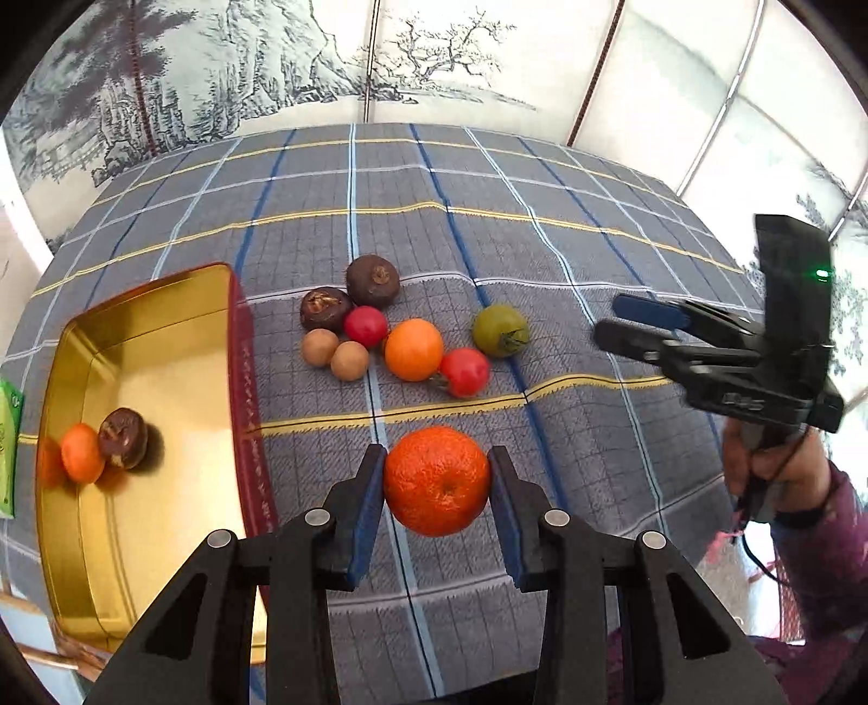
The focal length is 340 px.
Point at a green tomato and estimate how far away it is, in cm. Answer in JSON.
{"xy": [500, 331], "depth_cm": 21.4}
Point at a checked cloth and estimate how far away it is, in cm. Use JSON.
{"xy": [543, 261], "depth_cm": 30.9}
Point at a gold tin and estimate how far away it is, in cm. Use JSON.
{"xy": [163, 337], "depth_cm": 19.9}
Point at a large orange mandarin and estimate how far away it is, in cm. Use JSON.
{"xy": [437, 480], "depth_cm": 9.9}
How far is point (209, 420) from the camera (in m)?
0.179
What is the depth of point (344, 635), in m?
0.130
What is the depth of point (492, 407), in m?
0.216
